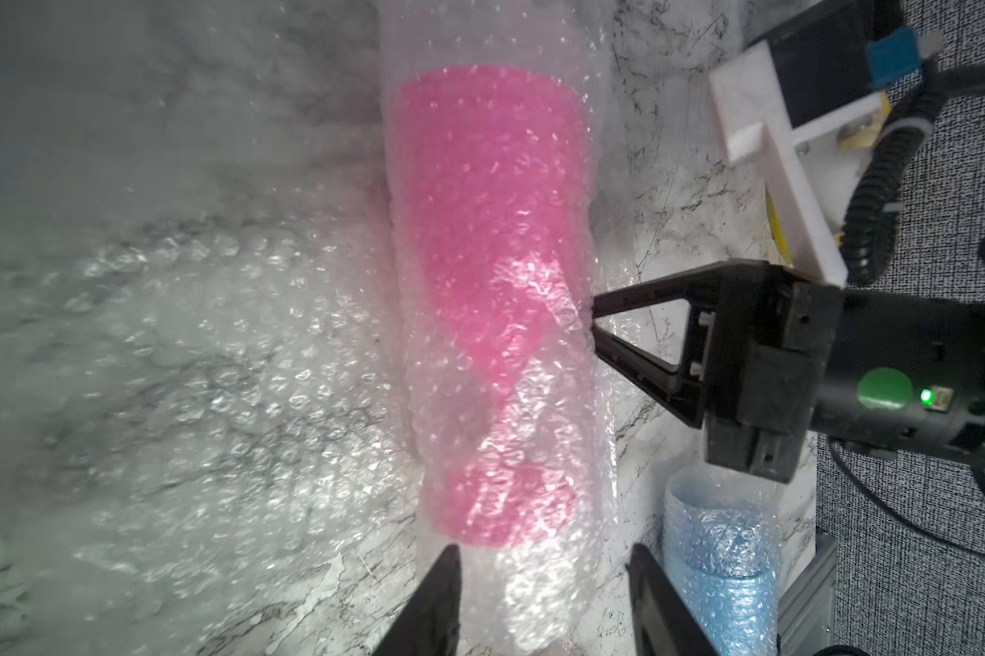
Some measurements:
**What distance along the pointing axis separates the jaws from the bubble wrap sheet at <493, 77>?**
10.4 centimetres.

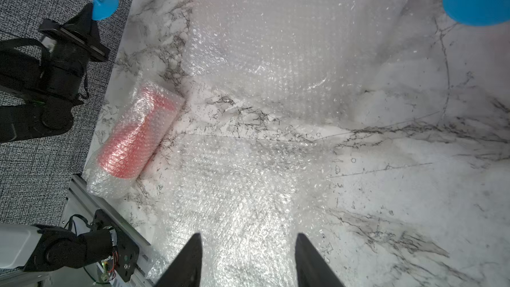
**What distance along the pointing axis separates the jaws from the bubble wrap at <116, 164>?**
26.3 centimetres.

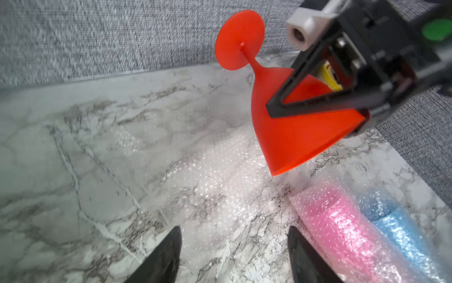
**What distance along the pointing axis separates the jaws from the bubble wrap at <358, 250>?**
7.5 centimetres.

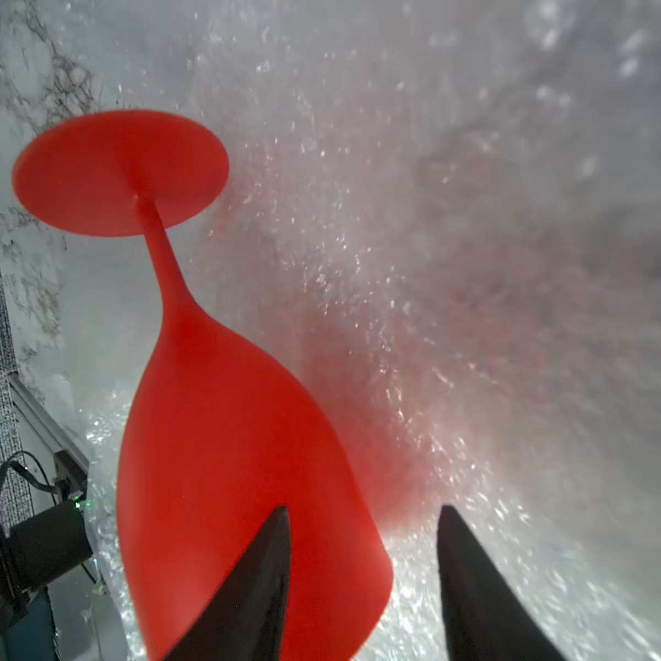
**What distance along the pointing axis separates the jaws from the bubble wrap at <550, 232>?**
4.5 centimetres.

